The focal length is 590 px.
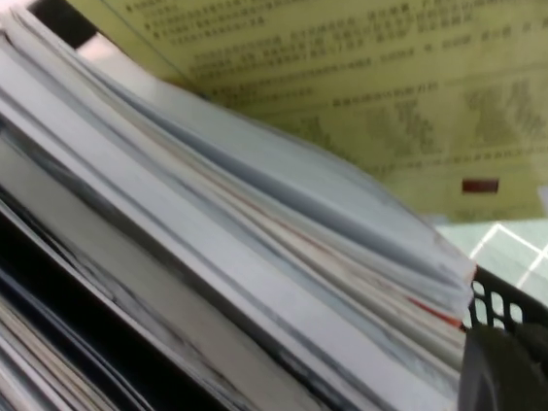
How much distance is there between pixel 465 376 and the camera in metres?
0.112

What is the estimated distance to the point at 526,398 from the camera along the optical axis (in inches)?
3.26

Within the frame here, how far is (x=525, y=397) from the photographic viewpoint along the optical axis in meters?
0.083

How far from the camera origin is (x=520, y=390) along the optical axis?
85 millimetres

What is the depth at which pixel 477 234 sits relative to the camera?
1.621 feet

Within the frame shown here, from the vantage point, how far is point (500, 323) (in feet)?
1.240

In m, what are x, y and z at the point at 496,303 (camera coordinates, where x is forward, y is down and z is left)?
(0.383, 0.064, -0.144)

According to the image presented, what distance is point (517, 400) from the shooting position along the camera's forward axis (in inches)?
3.24

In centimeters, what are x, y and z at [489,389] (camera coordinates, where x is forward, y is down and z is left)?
(9.2, 2.9, -3.4)

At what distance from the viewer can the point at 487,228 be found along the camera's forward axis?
0.496 metres

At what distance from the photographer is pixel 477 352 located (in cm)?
10.4

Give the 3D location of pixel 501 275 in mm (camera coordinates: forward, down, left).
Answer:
(474, 56, -183)
